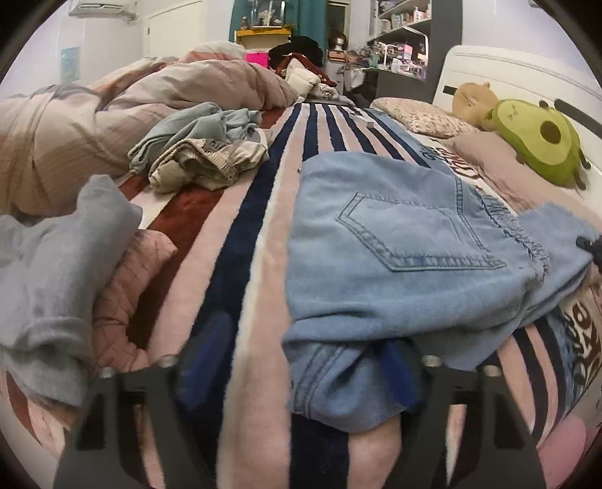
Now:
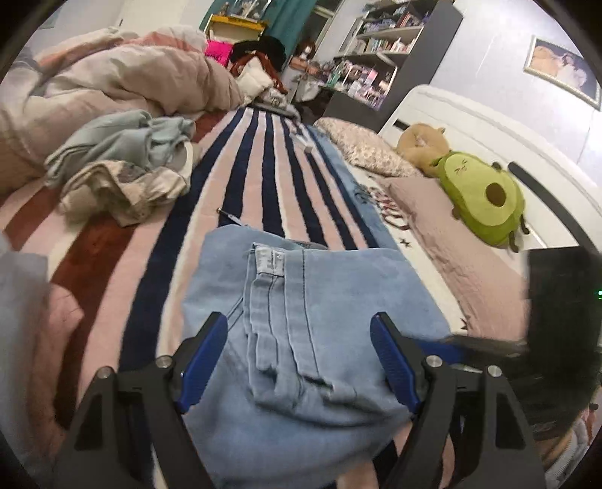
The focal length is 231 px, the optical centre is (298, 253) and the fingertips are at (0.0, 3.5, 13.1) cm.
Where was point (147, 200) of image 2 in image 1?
[233, 164]
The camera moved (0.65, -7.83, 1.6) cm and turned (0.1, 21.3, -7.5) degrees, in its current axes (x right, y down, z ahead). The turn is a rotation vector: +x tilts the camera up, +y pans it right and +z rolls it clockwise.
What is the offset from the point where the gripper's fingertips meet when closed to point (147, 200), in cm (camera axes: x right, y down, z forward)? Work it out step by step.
Match in image 1: (233, 164)
Lens distortion: significant, but it mostly cancels in the depth
Without the rotation = (233, 164) rotated by (-0.1, -21.3, 7.5) degrees = (140, 132)
Disparity in y = 132 - 200 = -68 px
Pixels from centre = 132 - 253 = -121 px
Depth = (focal length * move down - pixels from centre * move ahead) / disparity = (231 * (-7.83) - (-121) * 1.6) / (-68) = (-1808.73 - (-193.6)) / (-68) = -1615.13 / (-68) = 23.8 cm
Right of the camera ≈ -18.8 cm
Down from the camera ≈ -6.7 cm
Offset = (right, down, depth) - fingertips = (-18.8, -6.7, 23.8) - (0.0, 3.5, 13.1) = (-18.8, -10.2, 10.7) cm
Between the fingers? no
